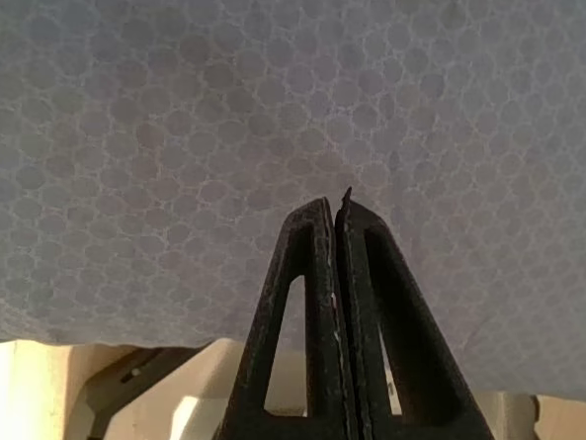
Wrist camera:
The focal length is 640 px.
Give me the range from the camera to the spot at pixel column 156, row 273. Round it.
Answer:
0.18 meters
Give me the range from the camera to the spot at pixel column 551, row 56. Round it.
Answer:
0.19 meters
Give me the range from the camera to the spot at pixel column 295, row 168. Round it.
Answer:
0.17 meters
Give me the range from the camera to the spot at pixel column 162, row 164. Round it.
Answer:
0.16 meters
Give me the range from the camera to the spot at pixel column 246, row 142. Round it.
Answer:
0.17 meters
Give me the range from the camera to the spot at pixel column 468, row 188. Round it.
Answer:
0.19 meters
